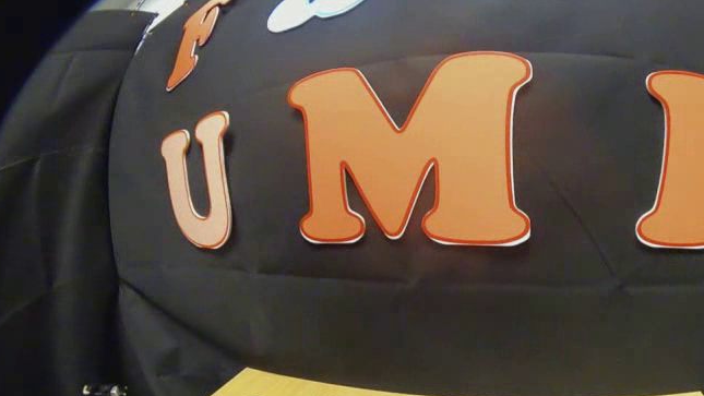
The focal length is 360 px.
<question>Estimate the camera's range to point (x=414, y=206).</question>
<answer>0.498m</answer>
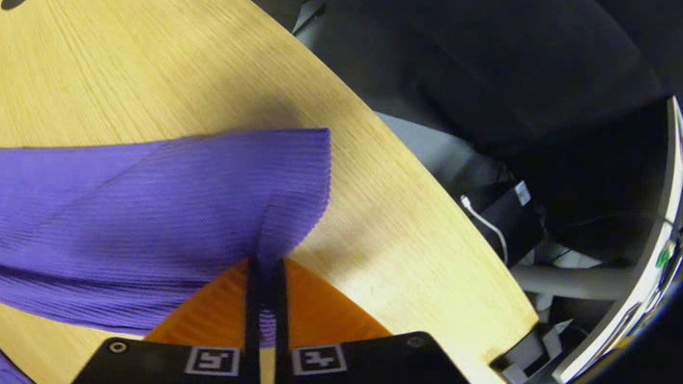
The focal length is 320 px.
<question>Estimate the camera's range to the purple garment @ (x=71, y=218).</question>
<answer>0.117m</answer>
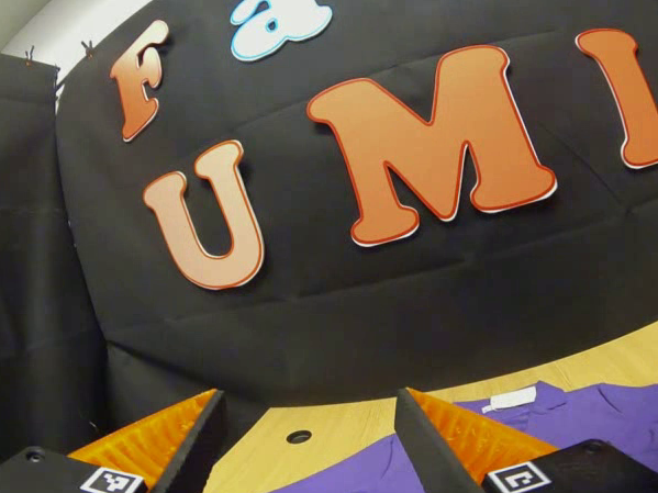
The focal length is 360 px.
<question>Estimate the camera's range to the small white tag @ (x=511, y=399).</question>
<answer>0.556m</answer>
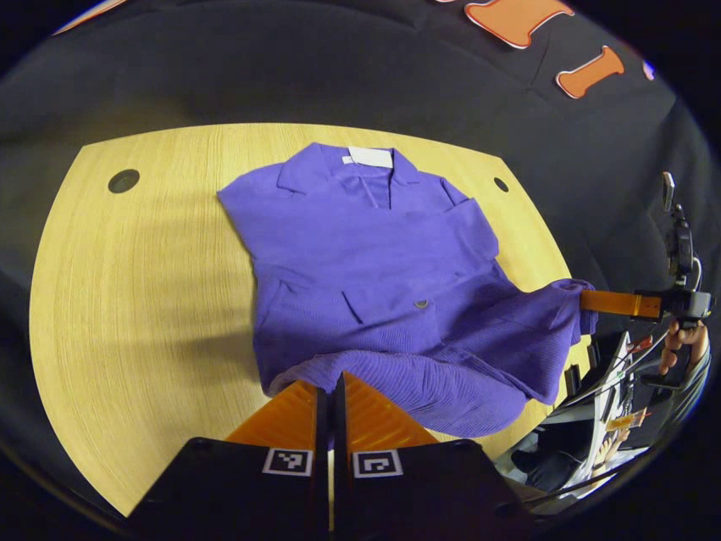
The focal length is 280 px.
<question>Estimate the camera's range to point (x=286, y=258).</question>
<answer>0.334m</answer>
